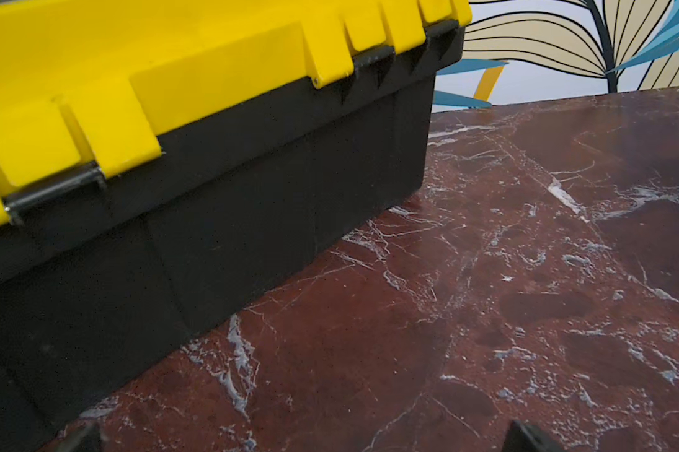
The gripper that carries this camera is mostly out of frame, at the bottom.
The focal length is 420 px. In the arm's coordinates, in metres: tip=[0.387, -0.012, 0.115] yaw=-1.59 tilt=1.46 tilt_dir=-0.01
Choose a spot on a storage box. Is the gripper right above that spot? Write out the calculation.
Storage box: at (28, 164)
Where the gripper would land: below the picture
Error right in the picture ≈ -0.087 m
Error up in the picture ≈ 0.068 m
Picture right, in the arm's axes = (cos(yaw), sin(yaw)) = (cos(-1.59), sin(-1.59)) = (-0.019, -1.000)
Picture up, in the arm's axes = (-sin(yaw), cos(yaw)) = (1.000, -0.019)
Move = error right × picture right + error up × picture up = -0.087 × (-0.019, -1.000) + 0.068 × (1.000, -0.019) = (0.070, 0.086) m
New position = tip + move = (0.387, -0.012) + (0.070, 0.086) = (0.457, 0.074) m
Distance to move = √(0.070² + 0.086²) = 0.111 m
Lined up (within 0.02 m)? 0.111 ≥ 0.02, so no
